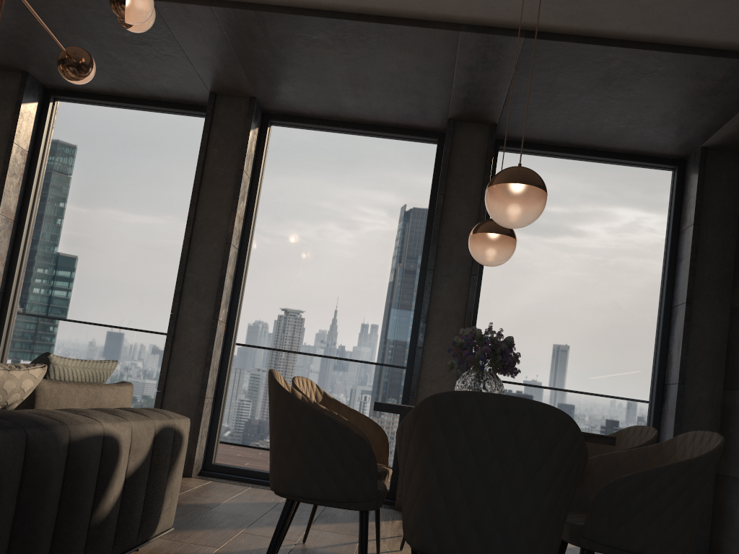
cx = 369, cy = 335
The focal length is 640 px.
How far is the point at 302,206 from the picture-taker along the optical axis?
5.25 m

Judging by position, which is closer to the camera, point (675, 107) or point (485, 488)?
point (485, 488)

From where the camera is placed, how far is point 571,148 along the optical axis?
5.12 metres

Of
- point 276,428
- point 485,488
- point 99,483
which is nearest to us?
point 485,488

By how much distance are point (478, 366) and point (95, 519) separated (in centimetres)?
155

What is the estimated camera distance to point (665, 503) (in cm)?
207

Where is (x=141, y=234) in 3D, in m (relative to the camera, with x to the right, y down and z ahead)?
(-1.90, -0.84, 5.31)

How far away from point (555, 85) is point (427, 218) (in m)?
1.38

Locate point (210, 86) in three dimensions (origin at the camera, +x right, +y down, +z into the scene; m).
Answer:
(-1.25, -1.95, 4.99)

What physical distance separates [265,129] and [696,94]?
320 cm

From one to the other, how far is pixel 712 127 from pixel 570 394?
216cm

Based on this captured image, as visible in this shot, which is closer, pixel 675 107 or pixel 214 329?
pixel 675 107

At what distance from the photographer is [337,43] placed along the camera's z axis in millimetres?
4119

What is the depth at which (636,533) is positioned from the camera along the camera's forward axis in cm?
208

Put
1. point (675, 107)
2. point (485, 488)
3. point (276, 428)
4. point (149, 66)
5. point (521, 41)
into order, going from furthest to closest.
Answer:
point (149, 66) > point (675, 107) > point (521, 41) > point (276, 428) > point (485, 488)

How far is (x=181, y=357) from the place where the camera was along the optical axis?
4905 millimetres

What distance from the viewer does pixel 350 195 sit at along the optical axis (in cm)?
524

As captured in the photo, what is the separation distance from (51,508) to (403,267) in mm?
3711

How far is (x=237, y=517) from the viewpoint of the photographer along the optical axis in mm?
3630

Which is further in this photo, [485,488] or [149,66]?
[149,66]

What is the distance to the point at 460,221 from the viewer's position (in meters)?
4.89

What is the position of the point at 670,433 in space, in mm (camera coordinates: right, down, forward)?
(2191, 711, 4635)

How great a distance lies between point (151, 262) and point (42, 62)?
1.74 m
